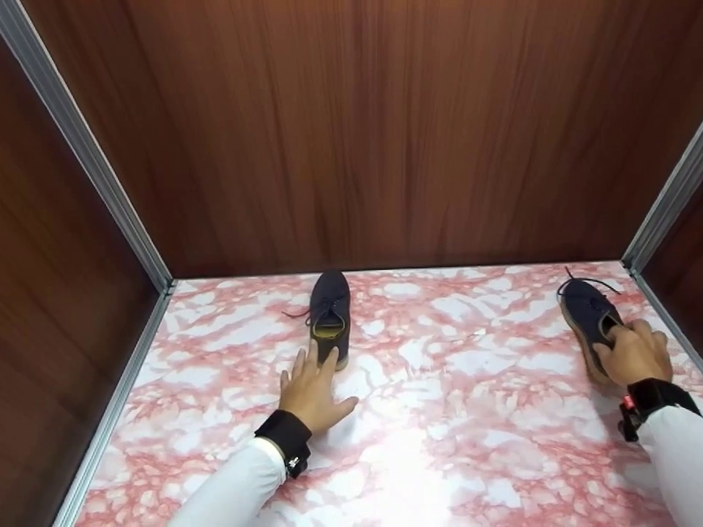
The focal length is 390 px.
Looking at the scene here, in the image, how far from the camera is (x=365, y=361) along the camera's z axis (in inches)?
31.01

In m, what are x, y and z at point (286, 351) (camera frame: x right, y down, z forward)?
(-0.139, 0.188, 0.821)

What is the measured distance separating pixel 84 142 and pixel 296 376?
0.602 meters

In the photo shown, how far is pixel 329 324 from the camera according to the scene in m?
0.787

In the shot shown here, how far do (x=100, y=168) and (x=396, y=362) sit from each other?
71.8 centimetres

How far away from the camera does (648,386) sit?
21.49 inches

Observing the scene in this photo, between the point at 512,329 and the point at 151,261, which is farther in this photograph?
the point at 151,261

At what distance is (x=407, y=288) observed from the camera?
0.928 metres

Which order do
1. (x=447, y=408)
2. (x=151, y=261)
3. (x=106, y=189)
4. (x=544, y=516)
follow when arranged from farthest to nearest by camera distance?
1. (x=151, y=261)
2. (x=106, y=189)
3. (x=447, y=408)
4. (x=544, y=516)

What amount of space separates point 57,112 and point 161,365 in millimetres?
518

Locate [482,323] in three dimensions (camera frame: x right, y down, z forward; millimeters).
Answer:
(284, 129, 843)

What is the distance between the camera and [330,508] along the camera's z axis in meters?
0.605

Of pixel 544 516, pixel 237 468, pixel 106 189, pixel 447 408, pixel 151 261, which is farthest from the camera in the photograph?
pixel 151 261

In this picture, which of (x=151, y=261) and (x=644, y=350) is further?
(x=151, y=261)

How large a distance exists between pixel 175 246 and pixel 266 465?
2.166 ft

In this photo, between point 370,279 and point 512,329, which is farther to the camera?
point 370,279

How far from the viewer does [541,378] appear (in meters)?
0.741

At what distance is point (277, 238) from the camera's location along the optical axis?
37.26 inches

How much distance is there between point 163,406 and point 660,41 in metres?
1.089

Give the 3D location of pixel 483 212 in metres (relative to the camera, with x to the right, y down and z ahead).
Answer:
(0.303, -0.118, 0.895)

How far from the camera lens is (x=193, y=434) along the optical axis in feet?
2.283

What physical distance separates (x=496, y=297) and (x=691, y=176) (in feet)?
1.456

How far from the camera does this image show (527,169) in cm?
82.0
